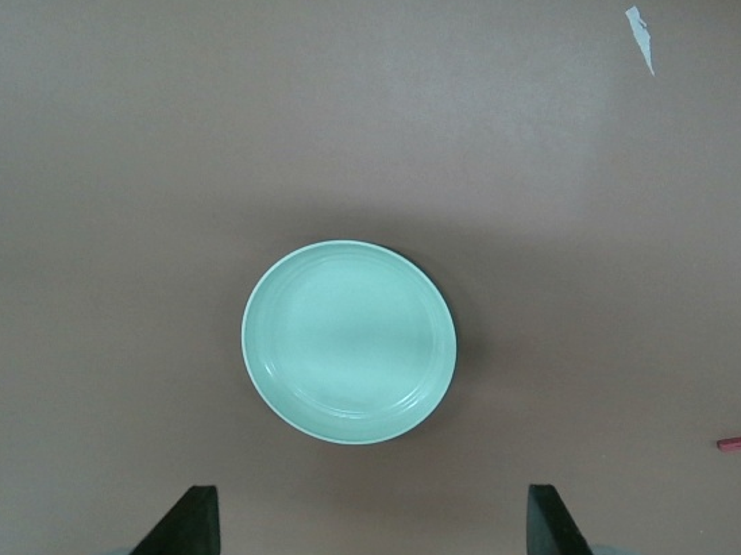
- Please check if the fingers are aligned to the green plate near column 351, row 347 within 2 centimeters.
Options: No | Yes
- No
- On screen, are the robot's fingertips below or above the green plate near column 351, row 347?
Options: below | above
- below
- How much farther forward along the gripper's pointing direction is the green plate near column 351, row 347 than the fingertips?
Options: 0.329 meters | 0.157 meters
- 0.329 meters
